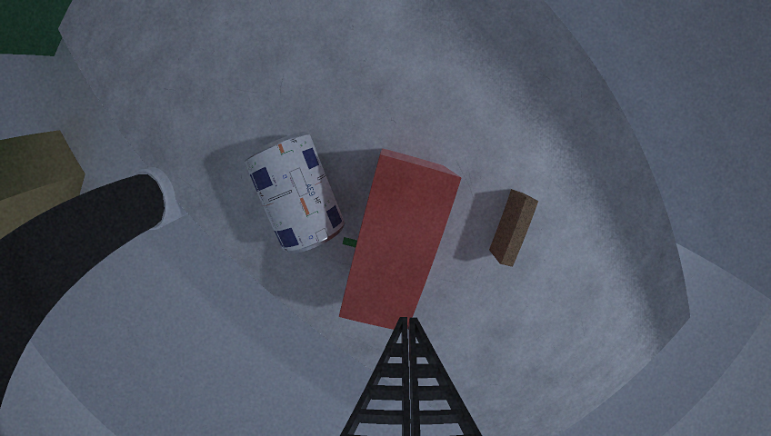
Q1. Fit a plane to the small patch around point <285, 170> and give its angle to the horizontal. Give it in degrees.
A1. 21

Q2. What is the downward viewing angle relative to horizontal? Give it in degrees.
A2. 73

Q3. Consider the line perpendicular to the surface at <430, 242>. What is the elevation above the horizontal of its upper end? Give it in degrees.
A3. 90

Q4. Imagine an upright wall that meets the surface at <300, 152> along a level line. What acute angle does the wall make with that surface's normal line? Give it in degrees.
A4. 53

